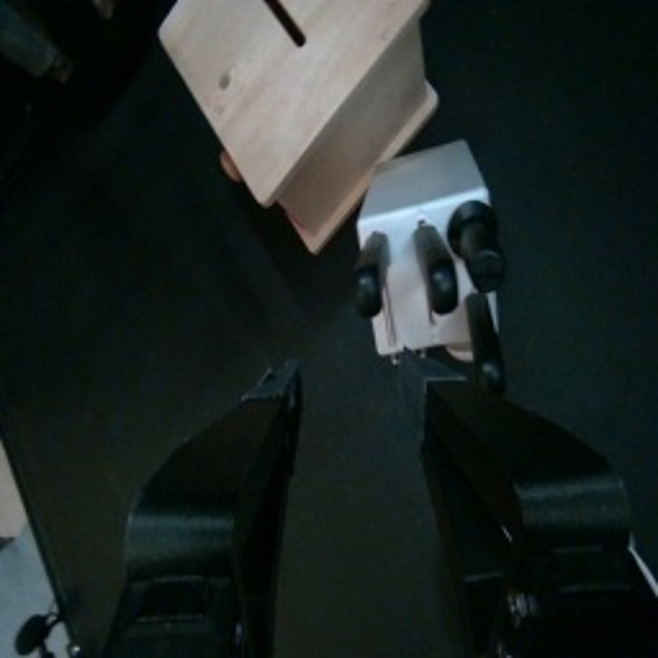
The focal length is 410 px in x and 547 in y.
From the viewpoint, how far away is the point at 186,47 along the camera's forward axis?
0.974 feet

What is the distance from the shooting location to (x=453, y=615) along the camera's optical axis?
31.2cm

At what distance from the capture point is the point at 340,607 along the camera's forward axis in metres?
0.34

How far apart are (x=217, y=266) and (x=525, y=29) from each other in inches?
12.54

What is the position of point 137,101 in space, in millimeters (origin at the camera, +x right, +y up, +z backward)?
(-218, 191, -451)

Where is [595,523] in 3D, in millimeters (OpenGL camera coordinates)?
(47, -26, -71)

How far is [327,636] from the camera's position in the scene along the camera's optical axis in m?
0.34

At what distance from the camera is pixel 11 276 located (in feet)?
1.60

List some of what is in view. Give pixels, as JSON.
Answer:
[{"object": "block", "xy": [420, 227]}]

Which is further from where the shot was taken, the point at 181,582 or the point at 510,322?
the point at 510,322

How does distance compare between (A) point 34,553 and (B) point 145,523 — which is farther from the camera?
(A) point 34,553

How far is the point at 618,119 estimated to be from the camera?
12.20 inches

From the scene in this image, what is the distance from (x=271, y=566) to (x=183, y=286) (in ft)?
1.13

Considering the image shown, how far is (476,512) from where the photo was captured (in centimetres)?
11.0

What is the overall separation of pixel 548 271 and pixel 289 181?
0.21 metres

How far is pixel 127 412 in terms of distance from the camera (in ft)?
1.38

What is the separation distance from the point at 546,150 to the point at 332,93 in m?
0.18

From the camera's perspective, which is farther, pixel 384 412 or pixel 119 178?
pixel 119 178
